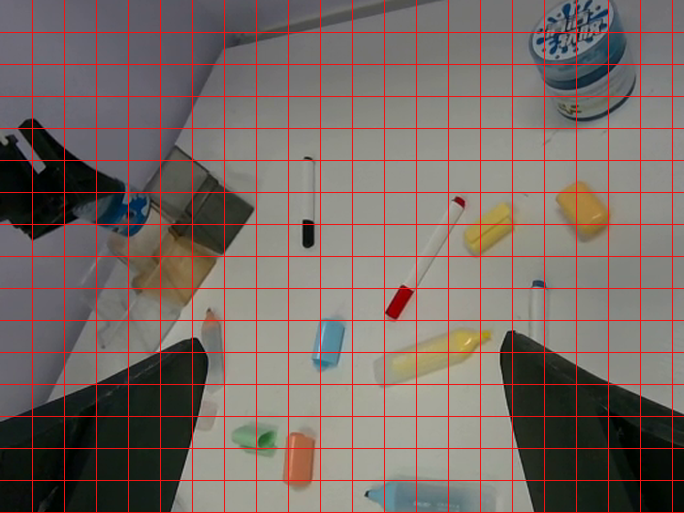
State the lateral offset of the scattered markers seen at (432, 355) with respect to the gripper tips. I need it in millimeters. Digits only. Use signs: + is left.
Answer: -55
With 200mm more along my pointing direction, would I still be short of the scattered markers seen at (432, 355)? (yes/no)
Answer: No.
